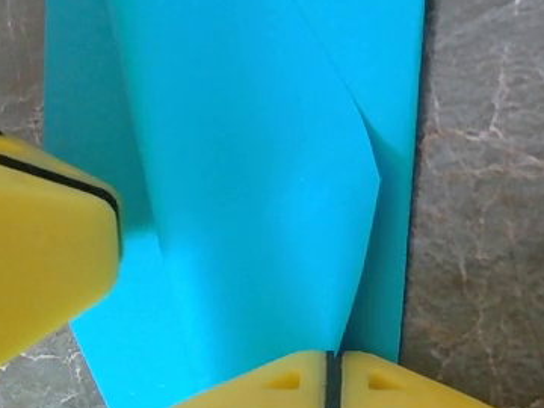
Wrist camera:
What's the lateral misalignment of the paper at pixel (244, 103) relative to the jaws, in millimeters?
Left 16 mm

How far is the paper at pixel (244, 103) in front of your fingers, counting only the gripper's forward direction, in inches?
Roughly 0.9 in

